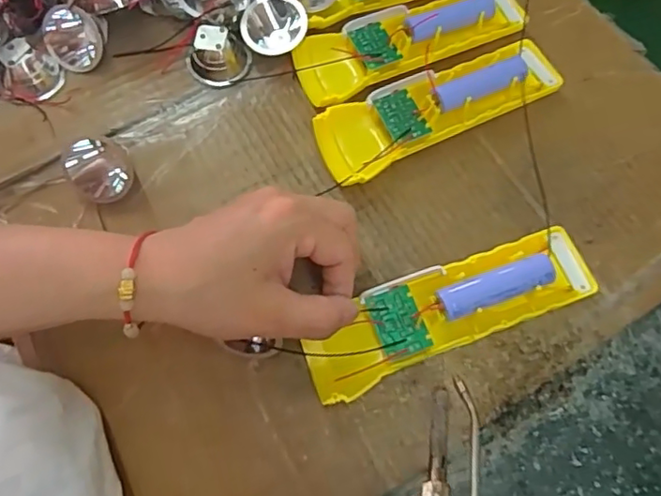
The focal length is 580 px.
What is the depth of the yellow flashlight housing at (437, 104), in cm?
36.5
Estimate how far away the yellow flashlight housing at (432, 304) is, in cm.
30.5
